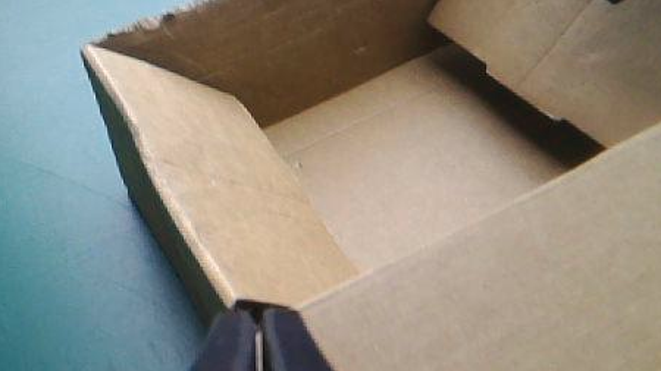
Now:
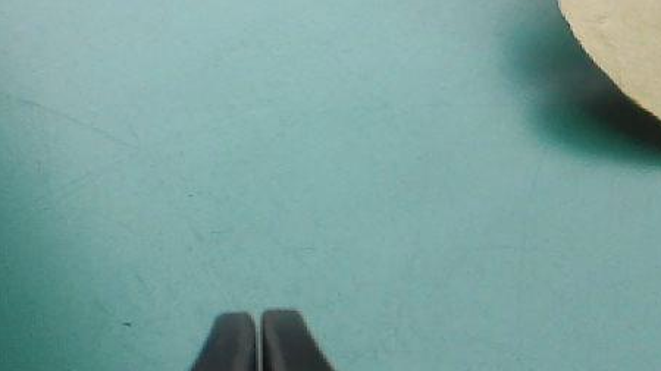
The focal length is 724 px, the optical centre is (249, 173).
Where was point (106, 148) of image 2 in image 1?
[119, 216]
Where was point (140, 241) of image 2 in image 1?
[151, 307]
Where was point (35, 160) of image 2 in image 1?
[52, 228]
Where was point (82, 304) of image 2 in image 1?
[96, 370]
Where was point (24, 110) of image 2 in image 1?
[41, 179]
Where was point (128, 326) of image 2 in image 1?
out of view
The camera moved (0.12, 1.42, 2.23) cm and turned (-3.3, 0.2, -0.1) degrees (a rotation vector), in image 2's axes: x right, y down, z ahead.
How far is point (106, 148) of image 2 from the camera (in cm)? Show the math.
In image 1: (119, 216)
Lens distortion: small
Corrected for the turn = (119, 216) rotated by (3.3, -0.2, 0.1) degrees = (117, 174)
Disparity in y = 174 - 148 = 26 px
Pixels from centre = 174 - 173 = 1 px
Depth = (focal length * move down - pixels from centre * move ahead) / disparity = (724 * 1.42 - 1 * 2.23) / 26 = (1028.08 - 2.23) / 26 = 1025.85 / 26 = 39.5 cm
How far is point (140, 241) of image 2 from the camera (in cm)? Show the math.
In image 1: (151, 307)
Lens distortion: small
Corrected for the turn = (151, 307) rotated by (3.3, -0.2, 0.1) degrees = (149, 264)
Disparity in y = 264 - 241 = 23 px
Pixels from centre = 264 - 173 = 91 px
Depth = (focal length * move down - pixels from centre * move ahead) / disparity = (724 * 1.42 - 91 * 2.23) / 23 = (1028.08 - 202.93) / 23 = 825.15 / 23 = 35.9 cm
